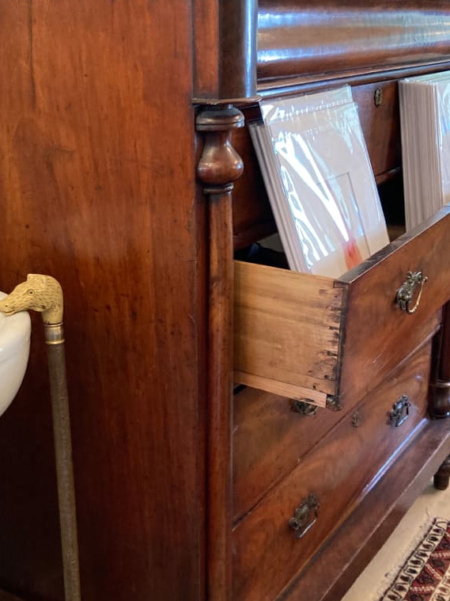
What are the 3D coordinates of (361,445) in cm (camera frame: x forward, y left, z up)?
(151, -26, -27)

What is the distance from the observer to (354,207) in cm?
117

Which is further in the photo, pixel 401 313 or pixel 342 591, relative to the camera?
pixel 342 591

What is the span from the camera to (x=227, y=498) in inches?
40.8

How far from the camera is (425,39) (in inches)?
56.2

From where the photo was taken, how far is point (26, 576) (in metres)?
1.27

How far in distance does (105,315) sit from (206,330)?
147 millimetres

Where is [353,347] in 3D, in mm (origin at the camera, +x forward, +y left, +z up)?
(916, -147, -54)

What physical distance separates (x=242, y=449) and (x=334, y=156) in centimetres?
43

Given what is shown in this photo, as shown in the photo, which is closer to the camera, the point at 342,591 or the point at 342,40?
the point at 342,40

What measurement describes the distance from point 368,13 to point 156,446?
0.69 metres

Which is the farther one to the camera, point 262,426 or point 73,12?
point 262,426

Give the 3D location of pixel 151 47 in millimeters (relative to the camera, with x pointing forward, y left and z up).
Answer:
(869, 79, 272)

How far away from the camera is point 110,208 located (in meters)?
0.96

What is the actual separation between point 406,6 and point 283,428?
0.71m

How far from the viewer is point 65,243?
1.02 meters

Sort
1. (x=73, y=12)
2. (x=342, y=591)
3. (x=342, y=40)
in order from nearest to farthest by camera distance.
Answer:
(x=73, y=12) < (x=342, y=40) < (x=342, y=591)

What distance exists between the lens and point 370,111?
4.35 feet

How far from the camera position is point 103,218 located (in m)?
0.97

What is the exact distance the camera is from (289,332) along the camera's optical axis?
93 cm

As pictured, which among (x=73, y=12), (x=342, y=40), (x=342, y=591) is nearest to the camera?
(x=73, y=12)

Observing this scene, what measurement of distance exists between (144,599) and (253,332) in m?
0.44

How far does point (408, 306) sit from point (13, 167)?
543 mm
